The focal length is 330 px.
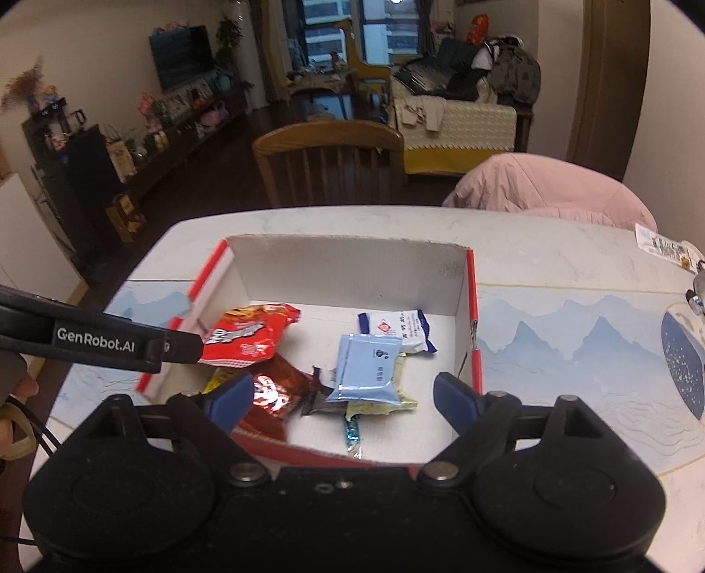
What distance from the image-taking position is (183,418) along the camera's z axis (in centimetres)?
7.5

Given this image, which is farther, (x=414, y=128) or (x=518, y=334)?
(x=414, y=128)

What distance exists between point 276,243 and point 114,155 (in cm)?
249.7

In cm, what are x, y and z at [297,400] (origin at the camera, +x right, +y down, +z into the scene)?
(-4.6, 9.5, 29.8)

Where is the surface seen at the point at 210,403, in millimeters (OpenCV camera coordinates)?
(-44, 34, 97)

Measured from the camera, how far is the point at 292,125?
86.1 centimetres

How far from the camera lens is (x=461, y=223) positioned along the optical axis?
51.4 cm

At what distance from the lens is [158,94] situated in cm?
244.7

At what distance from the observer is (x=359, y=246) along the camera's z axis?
0.344 meters

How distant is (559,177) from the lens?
58.3cm

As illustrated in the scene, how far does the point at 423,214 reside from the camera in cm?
53.7

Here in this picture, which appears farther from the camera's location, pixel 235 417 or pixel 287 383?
pixel 287 383

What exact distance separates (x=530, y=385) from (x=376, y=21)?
488.1 cm

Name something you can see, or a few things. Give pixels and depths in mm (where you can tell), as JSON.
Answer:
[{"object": "white-and-blue packet", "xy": [402, 329]}, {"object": "snack packet", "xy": [666, 249]}, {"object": "light blue pouch", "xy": [367, 367], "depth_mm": 283}, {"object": "brown packet", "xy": [276, 397], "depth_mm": 286}, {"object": "red snack bag", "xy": [247, 336], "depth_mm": 297}, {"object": "red-and-white cardboard box", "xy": [349, 256], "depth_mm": 355}]

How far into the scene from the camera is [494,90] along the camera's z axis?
4.825ft

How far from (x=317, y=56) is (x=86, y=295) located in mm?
4153

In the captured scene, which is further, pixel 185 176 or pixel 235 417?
pixel 185 176

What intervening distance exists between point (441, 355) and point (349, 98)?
13.361 feet
